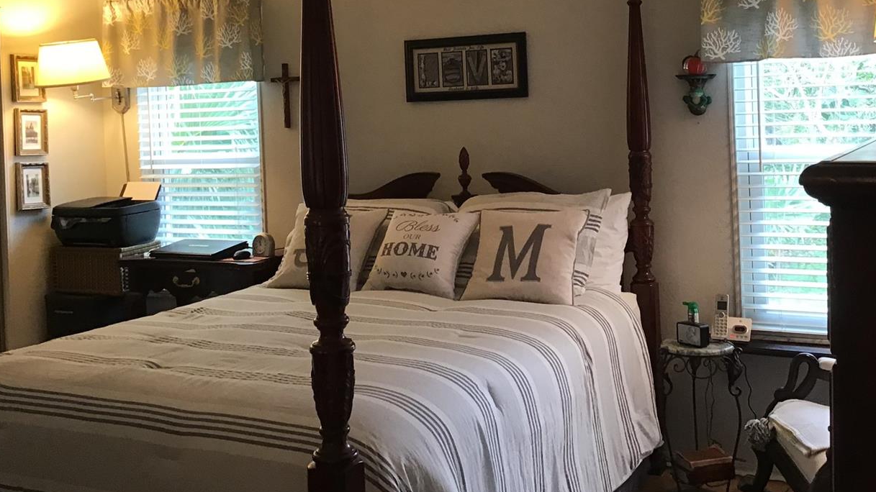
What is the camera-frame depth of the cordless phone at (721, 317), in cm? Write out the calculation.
Opposite edges: (721, 293), (719, 340)
Actual span across the view ≈ 17.2 cm
Span in pixels = √((721 − 719)² + (340 − 293)²) = 47 px
Focal length ≈ 1030 px
Distance = focal length × actual span ÷ span in pixels = 1030 × 17.2 ÷ 47 = 376.9 cm
